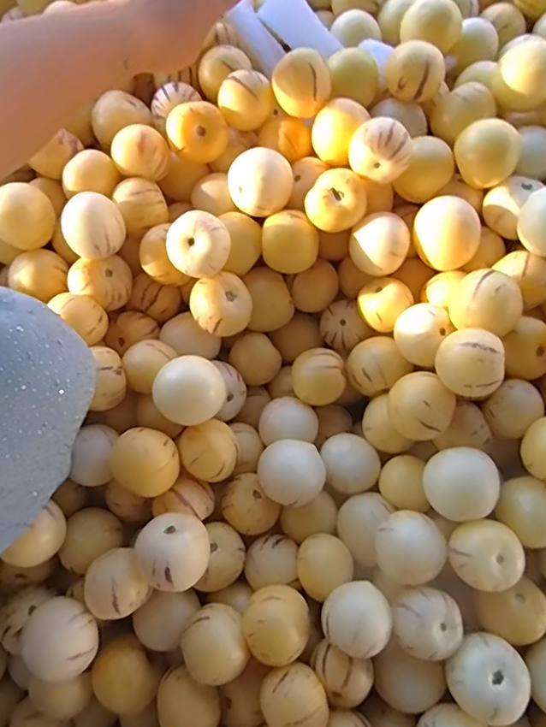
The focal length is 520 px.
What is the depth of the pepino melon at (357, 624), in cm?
39.8
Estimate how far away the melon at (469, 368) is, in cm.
41.6
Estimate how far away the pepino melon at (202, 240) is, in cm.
45.5
